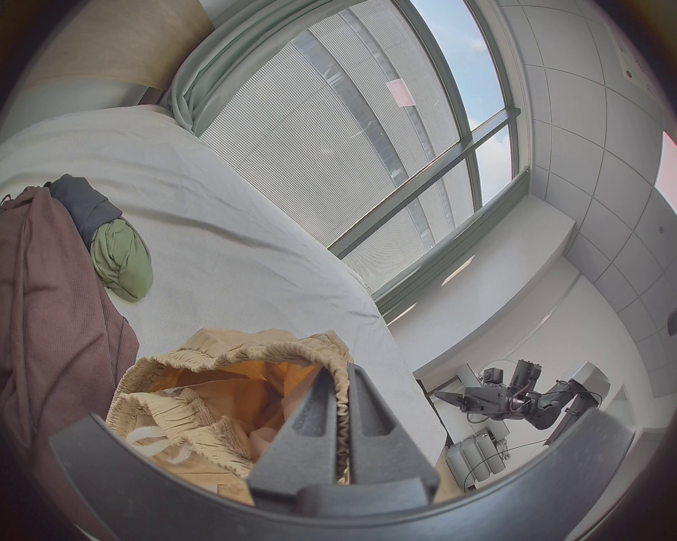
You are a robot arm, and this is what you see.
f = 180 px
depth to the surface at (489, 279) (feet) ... 6
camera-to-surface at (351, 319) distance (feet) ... 3
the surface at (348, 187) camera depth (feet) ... 4
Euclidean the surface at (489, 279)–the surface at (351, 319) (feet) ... 6
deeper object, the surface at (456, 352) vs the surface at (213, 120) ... surface at (456, 352)
